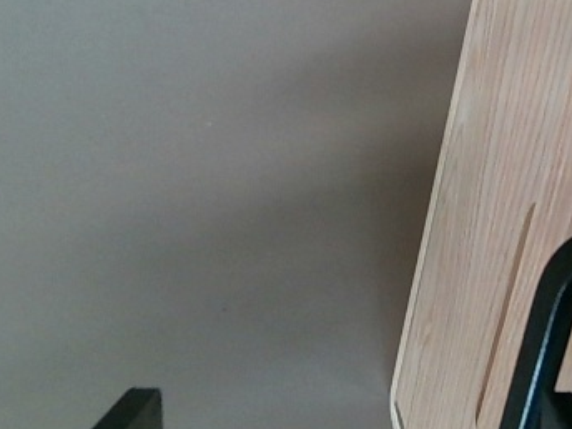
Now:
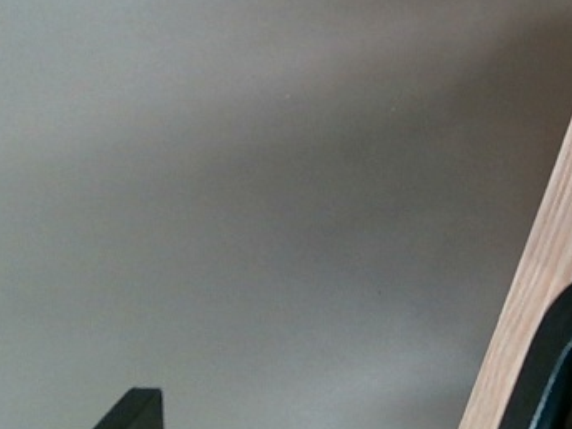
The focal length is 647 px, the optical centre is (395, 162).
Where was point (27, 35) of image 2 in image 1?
out of view
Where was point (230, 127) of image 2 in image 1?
[49, 148]
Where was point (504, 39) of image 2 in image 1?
[309, 51]
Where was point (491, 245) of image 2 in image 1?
[331, 255]
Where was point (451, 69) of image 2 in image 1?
[261, 82]
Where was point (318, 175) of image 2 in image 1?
[144, 192]
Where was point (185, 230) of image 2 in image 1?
[17, 253]
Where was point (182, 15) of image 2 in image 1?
out of view
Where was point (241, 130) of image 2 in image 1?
[62, 151]
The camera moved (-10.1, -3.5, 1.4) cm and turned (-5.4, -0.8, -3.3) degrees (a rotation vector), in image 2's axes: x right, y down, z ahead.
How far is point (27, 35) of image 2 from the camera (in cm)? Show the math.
Match in image 1: out of view, so can't triangulate
Depth by eye ≈ 31.9 cm
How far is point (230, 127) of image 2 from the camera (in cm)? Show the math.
Match in image 1: (49, 148)
Lens distortion: small
Corrected for the turn = (49, 148) rotated by (5.4, 0.8, 3.3) degrees = (61, 67)
Parallax in x = 61 - 230 = -169 px
Pixels from centre = 61 - 395 = -334 px
Depth = (focal length · move right - pixels from centre · move ahead) / parallax = (647 · (-10.1) - (-334) · 1.4) / (-169) = (-6534.7 - (-467.6)) / (-169) = -6067.1 / (-169) = 35.9 cm
